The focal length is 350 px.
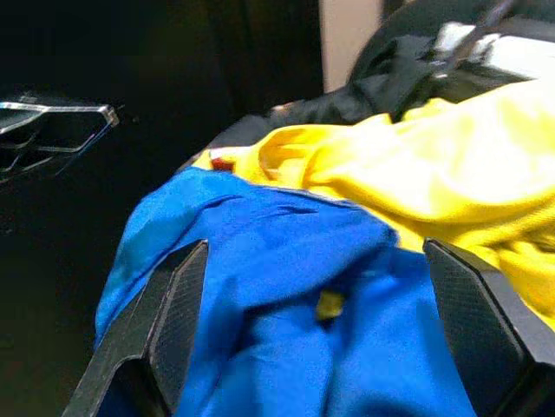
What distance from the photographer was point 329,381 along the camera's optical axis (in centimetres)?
12.1

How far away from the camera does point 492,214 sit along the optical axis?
0.16 m

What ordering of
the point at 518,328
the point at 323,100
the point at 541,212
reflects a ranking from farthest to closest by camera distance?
the point at 323,100 > the point at 541,212 > the point at 518,328

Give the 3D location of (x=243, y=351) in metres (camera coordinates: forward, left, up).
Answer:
(0.129, 0.012, -0.054)

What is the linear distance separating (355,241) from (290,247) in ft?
0.10

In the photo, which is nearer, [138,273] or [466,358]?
[466,358]

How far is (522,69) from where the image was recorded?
0.26 meters

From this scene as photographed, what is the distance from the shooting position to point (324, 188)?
229mm

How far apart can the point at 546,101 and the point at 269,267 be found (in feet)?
0.53

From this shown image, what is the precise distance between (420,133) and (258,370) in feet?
0.55

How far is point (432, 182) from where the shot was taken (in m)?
0.18

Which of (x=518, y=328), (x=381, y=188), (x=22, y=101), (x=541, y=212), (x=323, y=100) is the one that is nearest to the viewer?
(x=518, y=328)

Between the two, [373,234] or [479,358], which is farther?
[373,234]

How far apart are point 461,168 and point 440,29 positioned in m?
0.22

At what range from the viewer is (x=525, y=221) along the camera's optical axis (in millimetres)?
153

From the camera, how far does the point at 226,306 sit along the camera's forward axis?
13.2 centimetres

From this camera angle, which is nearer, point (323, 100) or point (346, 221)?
point (346, 221)

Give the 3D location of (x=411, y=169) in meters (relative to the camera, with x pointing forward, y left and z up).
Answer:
(0.194, -0.076, 0.020)

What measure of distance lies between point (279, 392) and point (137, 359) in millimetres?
66

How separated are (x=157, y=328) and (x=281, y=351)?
0.219 feet

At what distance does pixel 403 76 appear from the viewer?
0.28 meters

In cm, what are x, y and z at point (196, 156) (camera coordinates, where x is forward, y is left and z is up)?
(27.2, 6.2, 3.8)

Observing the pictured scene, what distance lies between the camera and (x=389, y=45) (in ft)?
1.05
